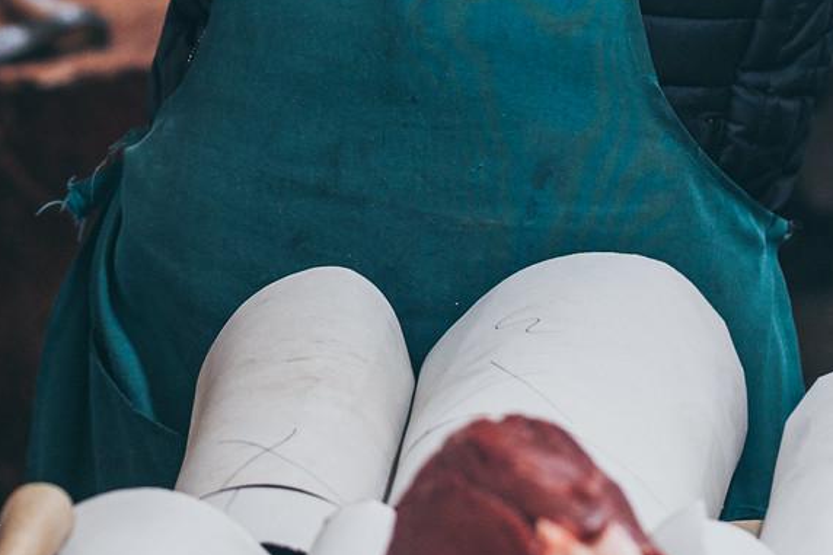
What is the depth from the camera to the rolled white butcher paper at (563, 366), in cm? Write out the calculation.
Opposite edges: (413, 395), (746, 395)
Actual span parallel to the image plane ≈ 17.8 cm
Apparent span = 746 - 413 = 333 px
Focal length ≈ 2970 px
Depth = focal length * actual span / apparent span = 2970 * 17.8 / 333 = 158.8 cm
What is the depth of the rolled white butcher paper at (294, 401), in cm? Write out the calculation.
Opposite edges: (381, 293), (224, 513)
Actual span parallel to the image plane ≈ 14.9 cm
Apparent span = sqrt((381 - 224)^2 + (513 - 293)^2) = 270 px
Depth = focal length * actual span / apparent span = 2970 * 14.9 / 270 = 163.9 cm
